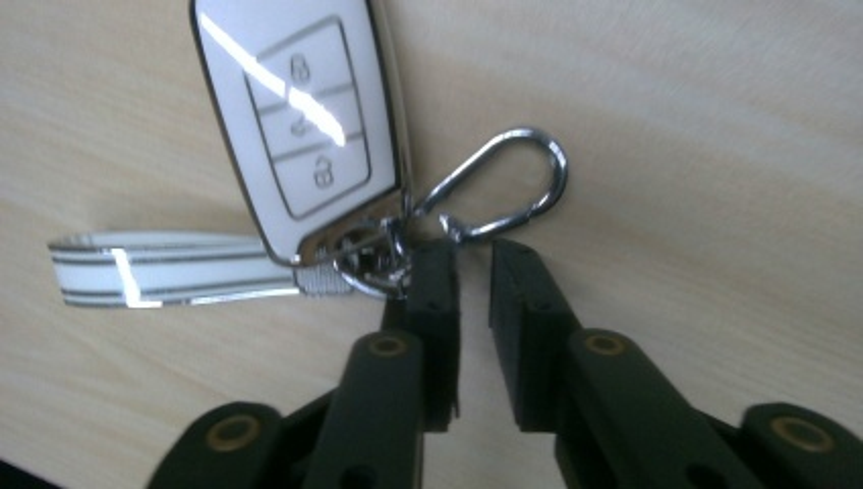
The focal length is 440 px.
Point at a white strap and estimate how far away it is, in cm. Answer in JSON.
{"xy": [163, 267], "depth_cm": 12.4}
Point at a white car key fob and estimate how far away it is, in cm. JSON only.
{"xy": [302, 123], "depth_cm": 9.7}
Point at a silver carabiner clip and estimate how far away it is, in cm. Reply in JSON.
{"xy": [509, 184], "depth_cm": 11.3}
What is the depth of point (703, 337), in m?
0.115
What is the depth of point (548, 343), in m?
0.072
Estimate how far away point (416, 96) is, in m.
0.112
